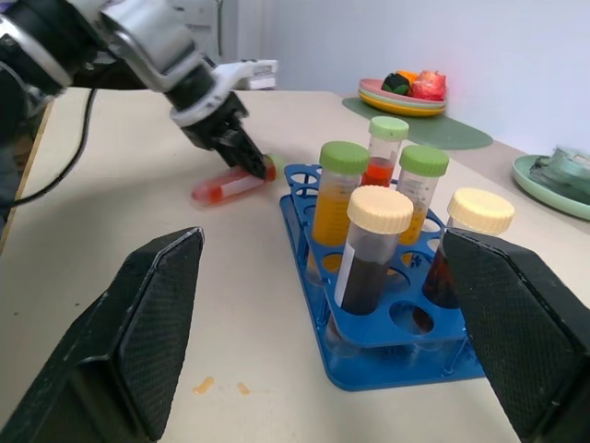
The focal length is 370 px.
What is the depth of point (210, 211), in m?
0.373
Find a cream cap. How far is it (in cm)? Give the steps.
Location: (380, 209)
Edges: (350, 201), (410, 219)
Size in pixels = sqrt((410 - 350)**2 + (219 - 201)**2) = 63 px
True size ~ 3.2 cm
Depth = focal length * true size / size in pixels = 370 * 3.2 / 63 = 18.8 cm
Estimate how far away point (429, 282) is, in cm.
23.8
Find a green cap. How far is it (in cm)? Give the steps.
Location: (422, 161)
Edges: (401, 154), (447, 166)
Size in pixels = sqrt((447 - 401)**2 + (166 - 154)**2) = 48 px
True size ~ 3.3 cm
Depth = focal length * true size / size in pixels = 370 * 3.3 / 48 = 25.4 cm
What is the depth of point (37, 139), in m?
0.483
